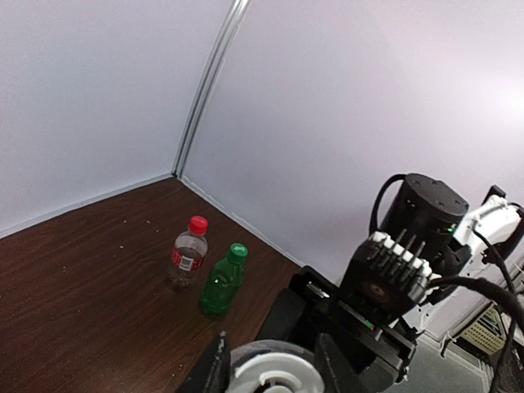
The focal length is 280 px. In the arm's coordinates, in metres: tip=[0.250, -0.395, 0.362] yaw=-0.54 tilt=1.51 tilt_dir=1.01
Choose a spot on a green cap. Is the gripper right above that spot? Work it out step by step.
Green cap: pixel (237, 254)
Spot straight below the gripper: below the picture
Offset right in the picture ≈ 0.021 m
Offset up in the picture ≈ 0.282 m
Picture right, in the arm's axes = (cos(yaw), sin(yaw)) = (cos(-0.54), sin(-0.54)) = (0.858, -0.514)
Picture up, in the arm's axes = (-sin(yaw), cos(yaw)) = (0.514, 0.858)
Move = offset right × picture right + offset up × picture up = 0.021 × (0.858, -0.514) + 0.282 × (0.514, 0.858) = (0.163, 0.231) m
Goal = tip + move = (0.250, -0.395) + (0.163, 0.231) = (0.413, -0.164) m
Distance to move = √(0.163² + 0.231²) = 0.283 m
Lined up (within 0.02 m)? 0.283 ≥ 0.02, so no
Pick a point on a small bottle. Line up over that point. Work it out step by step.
Small bottle: pixel (190, 249)
Spot straight below the gripper: below the picture
Offset right in the picture ≈ -0.054 m
Offset up in the picture ≈ 0.313 m
Picture right, in the arm's axes = (cos(yaw), sin(yaw)) = (cos(-0.54), sin(-0.54)) = (0.858, -0.514)
Picture up, in the arm's axes = (-sin(yaw), cos(yaw)) = (0.514, 0.858)
Move = offset right × picture right + offset up × picture up = -0.054 × (0.858, -0.514) + 0.313 × (0.514, 0.858) = (0.115, 0.296) m
Goal = tip + move = (0.250, -0.395) + (0.115, 0.296) = (0.365, -0.099) m
Distance to move = √(0.115² + 0.296²) = 0.318 m
Lined up before the move (within 0.02 m)? 0.318 ≥ 0.02, so no
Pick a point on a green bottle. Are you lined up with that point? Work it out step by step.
Green bottle: pixel (226, 276)
Spot straight below the gripper: below the picture
Offset right in the picture ≈ 0.019 m
Offset up in the picture ≈ 0.276 m
Picture right, in the arm's axes = (cos(yaw), sin(yaw)) = (cos(-0.54), sin(-0.54)) = (0.858, -0.514)
Picture up, in the arm's axes = (-sin(yaw), cos(yaw)) = (0.514, 0.858)
Move = offset right × picture right + offset up × picture up = 0.019 × (0.858, -0.514) + 0.276 × (0.514, 0.858) = (0.158, 0.227) m
Goal = tip + move = (0.250, -0.395) + (0.158, 0.227) = (0.408, -0.168) m
Distance to move = √(0.158² + 0.227²) = 0.277 m
Lined up (within 0.02 m)? 0.277 ≥ 0.02, so no
